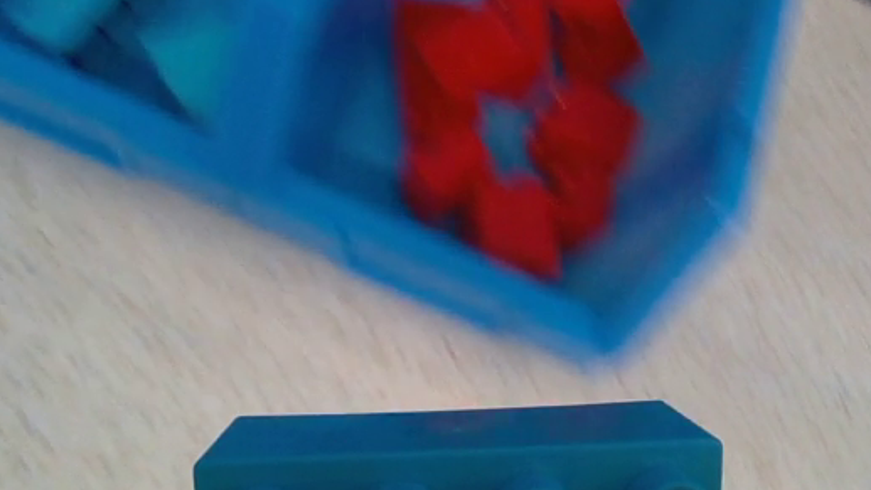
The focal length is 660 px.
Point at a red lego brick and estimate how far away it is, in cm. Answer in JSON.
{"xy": [512, 216], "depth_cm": 27.0}
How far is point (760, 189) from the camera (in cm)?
35.2
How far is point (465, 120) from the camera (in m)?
0.283
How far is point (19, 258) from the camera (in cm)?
25.1
